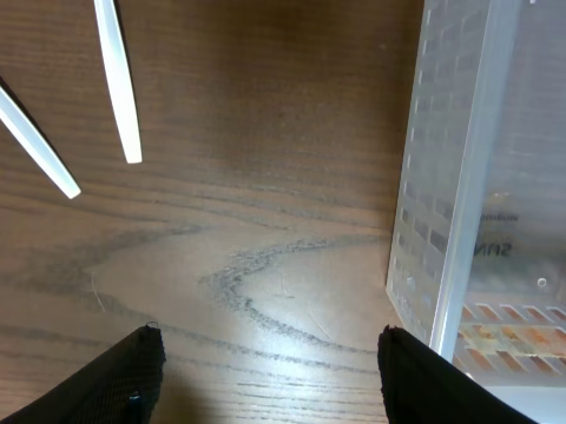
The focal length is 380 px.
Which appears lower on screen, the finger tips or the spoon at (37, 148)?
the finger tips

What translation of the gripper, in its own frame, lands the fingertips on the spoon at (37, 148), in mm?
left by 119 millimeters, then up by 15 millimeters, then forward by 122 millimeters

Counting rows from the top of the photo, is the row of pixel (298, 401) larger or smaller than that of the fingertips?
larger

